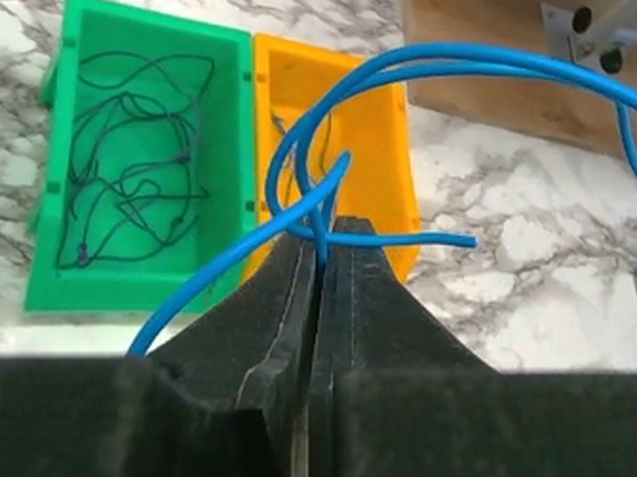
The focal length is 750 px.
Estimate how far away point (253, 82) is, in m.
0.486
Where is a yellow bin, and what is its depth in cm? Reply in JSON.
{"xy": [367, 126], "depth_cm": 56.8}
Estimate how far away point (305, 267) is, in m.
0.112
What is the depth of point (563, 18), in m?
0.809
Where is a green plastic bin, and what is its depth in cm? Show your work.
Pixel: (147, 192)
Opposite edges: (136, 308), (158, 14)
Apparent span = √((158 − 136)² + (308 − 14)²) = 295 px
True span ≈ 17.9 cm
Distance from the camera = focal length × true span / apparent span = 750 × 17.9 / 295 = 45.5 cm
